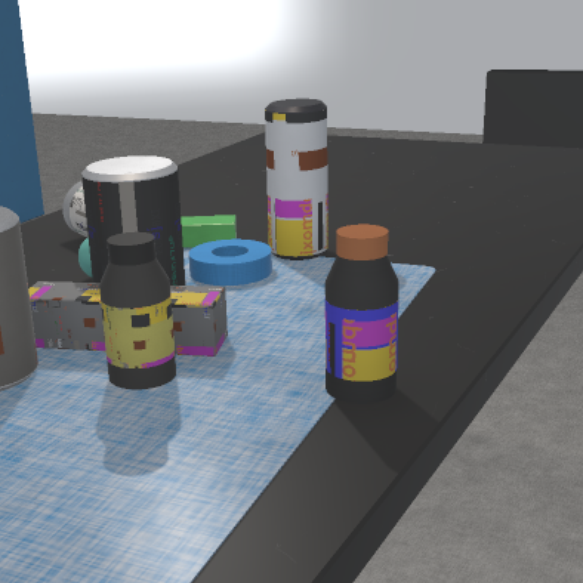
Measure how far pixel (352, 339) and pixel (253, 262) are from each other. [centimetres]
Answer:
24 centimetres
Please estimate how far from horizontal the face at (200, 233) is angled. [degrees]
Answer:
88 deg
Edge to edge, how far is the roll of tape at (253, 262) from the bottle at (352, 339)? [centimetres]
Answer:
20 centimetres
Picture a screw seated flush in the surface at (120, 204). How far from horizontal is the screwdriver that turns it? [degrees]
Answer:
0 deg
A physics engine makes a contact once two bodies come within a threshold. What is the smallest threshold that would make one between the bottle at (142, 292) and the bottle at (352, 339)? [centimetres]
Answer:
10 centimetres
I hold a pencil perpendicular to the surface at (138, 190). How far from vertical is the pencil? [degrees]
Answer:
90 deg
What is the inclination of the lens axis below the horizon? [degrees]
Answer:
20 deg
